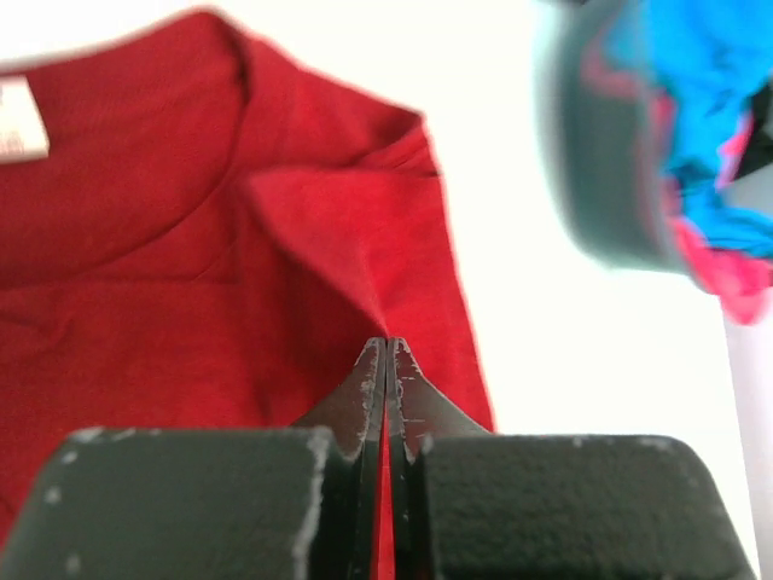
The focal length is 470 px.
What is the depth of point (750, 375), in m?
0.57
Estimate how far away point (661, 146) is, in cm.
27.0
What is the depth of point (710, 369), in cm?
51.3
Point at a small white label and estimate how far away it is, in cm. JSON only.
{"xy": [22, 132], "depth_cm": 14.2}
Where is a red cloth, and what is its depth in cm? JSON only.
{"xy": [230, 218], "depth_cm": 18.3}
